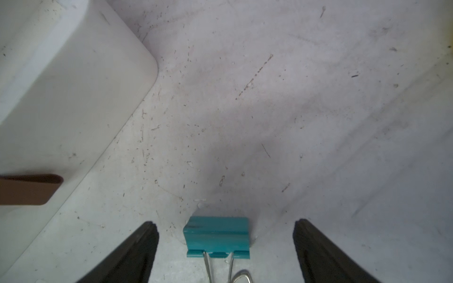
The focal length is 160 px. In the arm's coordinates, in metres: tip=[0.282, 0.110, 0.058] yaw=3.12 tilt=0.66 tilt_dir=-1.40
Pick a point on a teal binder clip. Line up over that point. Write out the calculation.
Teal binder clip: at (216, 232)
Going straight down, the gripper lands at: (232, 210)
Gap right in the picture ≈ -0.011 m
Gap up in the picture ≈ -0.012 m
Picture right, in the arm's axes = (cos(yaw), sin(yaw)) = (cos(3.12), sin(3.12)) = (-1.000, 0.022)
Picture up, in the arm's axes = (-sin(yaw), cos(yaw)) = (-0.022, -1.000)
Move = gap right × picture right + gap up × picture up = -0.011 × (-1.000, 0.022) + (-0.012) × (-0.022, -1.000) = (0.011, 0.012) m
New position = tip + move = (0.282, 0.110) + (0.011, 0.012) = (0.293, 0.122) m
Distance to move = √(0.011² + 0.012²) = 0.016 m
Lined up before moving (within 0.02 m)? 0.016 < 0.02, so yes
